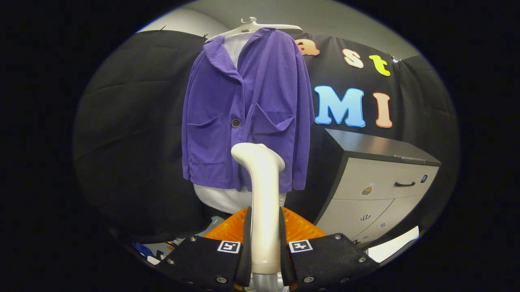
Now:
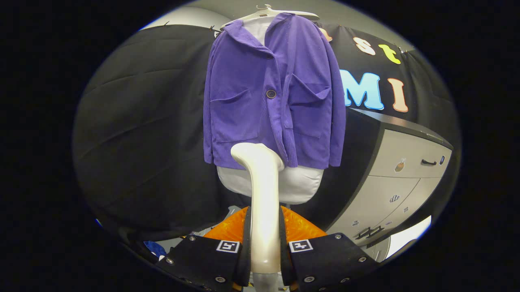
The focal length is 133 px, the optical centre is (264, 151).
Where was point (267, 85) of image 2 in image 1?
[232, 114]
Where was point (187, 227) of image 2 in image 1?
[171, 233]
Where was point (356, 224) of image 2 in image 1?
hidden
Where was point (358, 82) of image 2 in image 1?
[340, 98]
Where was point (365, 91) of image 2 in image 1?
[346, 108]
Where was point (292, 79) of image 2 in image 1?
[255, 109]
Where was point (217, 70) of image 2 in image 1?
[194, 94]
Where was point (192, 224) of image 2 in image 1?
[175, 231]
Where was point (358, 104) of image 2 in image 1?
[338, 121]
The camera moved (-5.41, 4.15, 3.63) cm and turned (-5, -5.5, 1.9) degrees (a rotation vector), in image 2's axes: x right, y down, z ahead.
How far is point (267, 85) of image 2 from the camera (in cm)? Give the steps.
In image 1: (232, 114)
Lens distortion: too large to triangulate
Depth ≈ 25.9 cm
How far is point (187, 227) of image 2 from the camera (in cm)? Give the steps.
In image 1: (171, 233)
Lens distortion: too large to triangulate
Depth ≈ 81.0 cm
